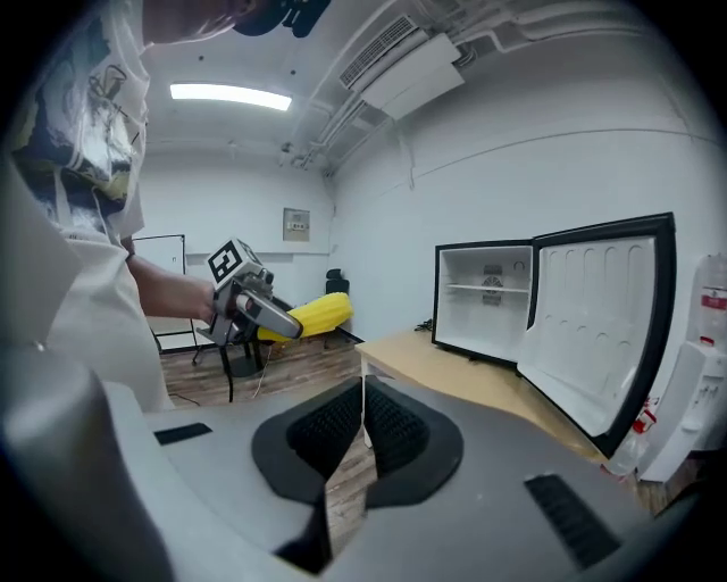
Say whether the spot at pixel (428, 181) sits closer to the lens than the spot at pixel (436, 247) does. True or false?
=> false
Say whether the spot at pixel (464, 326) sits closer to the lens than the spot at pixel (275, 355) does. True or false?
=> true
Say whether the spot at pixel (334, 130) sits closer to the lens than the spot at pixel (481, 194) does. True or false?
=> false
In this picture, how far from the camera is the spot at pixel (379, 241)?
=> around 2.14 meters
